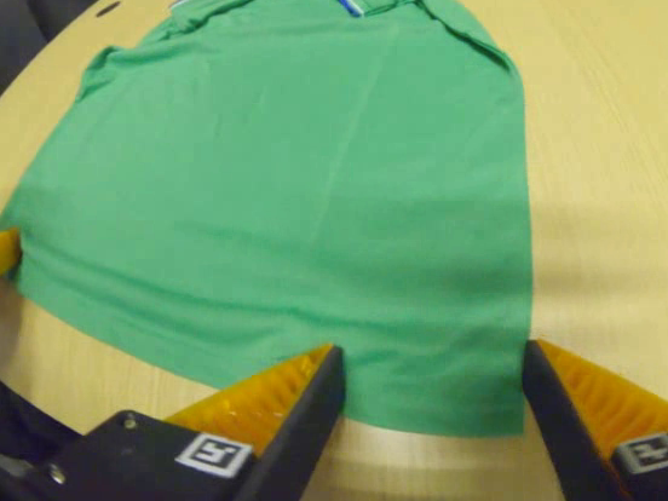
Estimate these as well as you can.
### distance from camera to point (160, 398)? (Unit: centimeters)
about 16.8 cm

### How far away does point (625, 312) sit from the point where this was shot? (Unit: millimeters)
about 135 mm

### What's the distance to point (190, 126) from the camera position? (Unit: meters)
about 0.243 m

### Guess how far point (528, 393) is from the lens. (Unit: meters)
about 0.127 m

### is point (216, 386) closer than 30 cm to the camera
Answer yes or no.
yes

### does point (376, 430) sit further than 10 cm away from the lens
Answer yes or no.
yes

